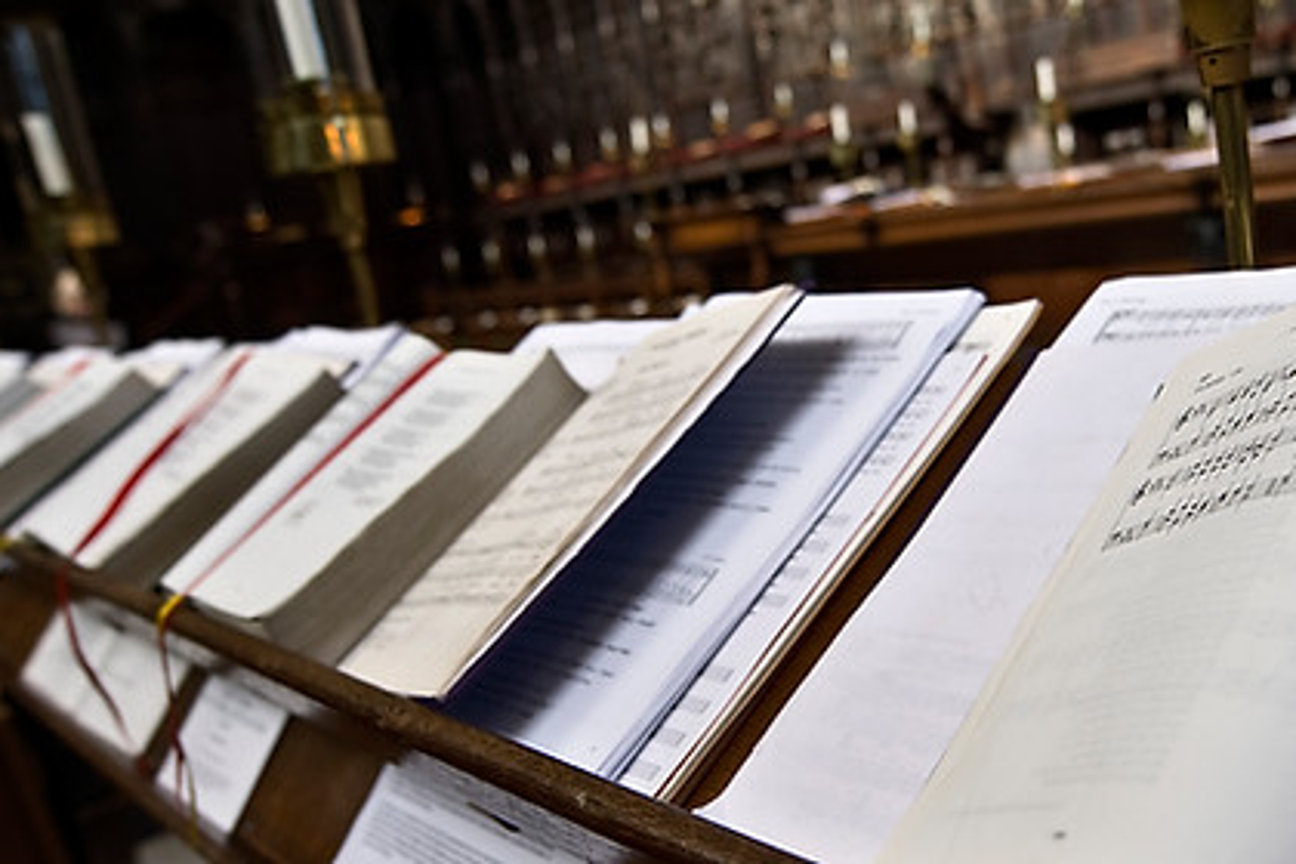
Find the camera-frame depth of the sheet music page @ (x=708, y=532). 68.1 centimetres
